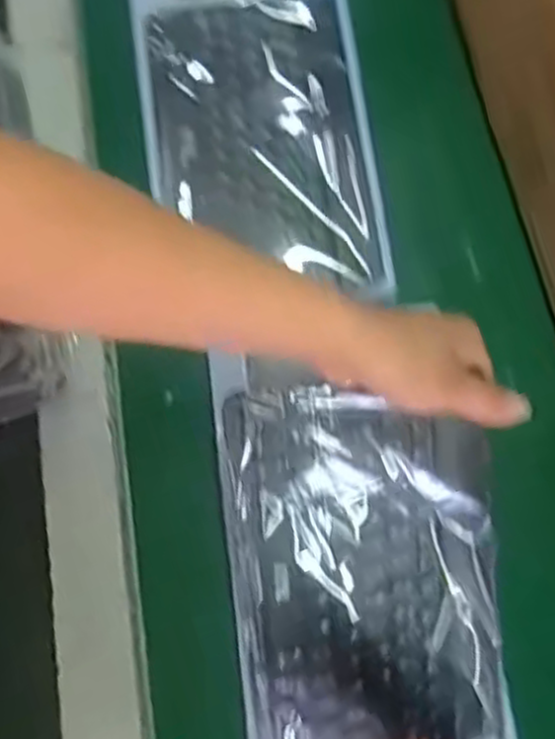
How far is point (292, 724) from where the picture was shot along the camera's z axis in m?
0.462

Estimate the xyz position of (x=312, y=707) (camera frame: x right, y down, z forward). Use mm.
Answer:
(21, 204, 464)

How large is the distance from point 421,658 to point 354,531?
0.092 metres

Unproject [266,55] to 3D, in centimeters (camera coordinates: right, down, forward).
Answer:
(-0.9, -24.1, 58.6)

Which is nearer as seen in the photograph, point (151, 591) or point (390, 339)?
point (390, 339)

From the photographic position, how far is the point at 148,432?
623 mm

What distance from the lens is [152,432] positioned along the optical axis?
0.624 m

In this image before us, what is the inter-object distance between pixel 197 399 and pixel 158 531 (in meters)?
0.111

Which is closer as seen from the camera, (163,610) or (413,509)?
(413,509)

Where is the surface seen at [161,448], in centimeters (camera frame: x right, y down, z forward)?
(-9.4, 6.4, 62.5)

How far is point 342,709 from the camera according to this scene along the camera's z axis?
0.466 m

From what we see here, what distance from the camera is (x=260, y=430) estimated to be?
0.427 m

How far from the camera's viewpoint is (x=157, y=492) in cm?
62.6

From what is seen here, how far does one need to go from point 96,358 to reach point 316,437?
179 mm

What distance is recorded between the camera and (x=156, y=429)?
0.623 metres

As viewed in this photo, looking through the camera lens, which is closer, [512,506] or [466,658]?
[466,658]

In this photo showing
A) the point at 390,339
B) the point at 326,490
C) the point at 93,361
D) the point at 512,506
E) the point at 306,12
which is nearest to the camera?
the point at 390,339

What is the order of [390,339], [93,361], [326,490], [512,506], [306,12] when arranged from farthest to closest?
[512,506] > [306,12] > [93,361] > [326,490] > [390,339]

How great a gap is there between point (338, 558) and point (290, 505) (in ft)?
0.144

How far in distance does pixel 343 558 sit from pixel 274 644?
2.72 inches

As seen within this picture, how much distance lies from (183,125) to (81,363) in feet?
0.642

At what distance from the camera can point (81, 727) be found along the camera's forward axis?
0.499 m

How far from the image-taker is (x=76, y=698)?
1.660 feet
